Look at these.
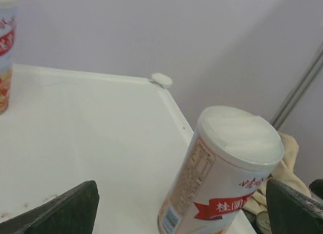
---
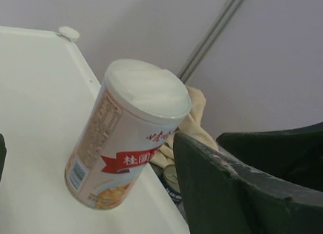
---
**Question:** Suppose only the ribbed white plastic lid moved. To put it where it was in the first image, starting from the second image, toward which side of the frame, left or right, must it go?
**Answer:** right

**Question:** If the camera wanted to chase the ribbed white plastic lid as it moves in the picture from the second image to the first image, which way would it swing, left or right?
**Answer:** right

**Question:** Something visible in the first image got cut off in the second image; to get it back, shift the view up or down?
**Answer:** up

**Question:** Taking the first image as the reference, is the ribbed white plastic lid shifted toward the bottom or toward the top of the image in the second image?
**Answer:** toward the top

